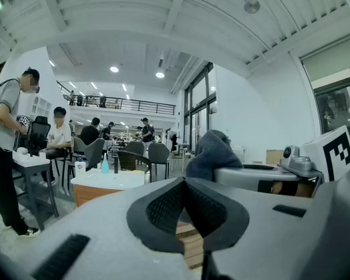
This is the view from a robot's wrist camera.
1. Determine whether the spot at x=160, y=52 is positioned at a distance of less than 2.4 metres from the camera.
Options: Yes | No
No
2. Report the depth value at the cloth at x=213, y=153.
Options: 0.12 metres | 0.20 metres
0.12 metres
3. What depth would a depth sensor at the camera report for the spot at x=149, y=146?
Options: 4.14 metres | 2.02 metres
2.02 metres
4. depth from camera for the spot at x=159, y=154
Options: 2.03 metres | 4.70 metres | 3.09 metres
2.03 metres
